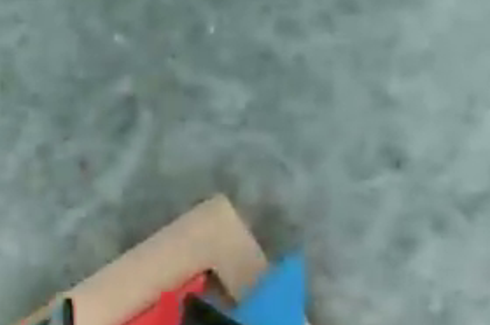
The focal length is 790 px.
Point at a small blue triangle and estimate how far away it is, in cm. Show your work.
Pixel: (272, 310)
Edges: (233, 312), (303, 312)
Size in pixels = 303 - 233 = 70 px
Actual size: about 1.2 cm
Depth = focal length * actual size / size in pixels = 790 * 1.2 / 70 = 13.5 cm
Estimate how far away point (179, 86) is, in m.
0.145
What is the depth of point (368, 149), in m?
0.148
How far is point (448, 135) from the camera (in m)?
0.149
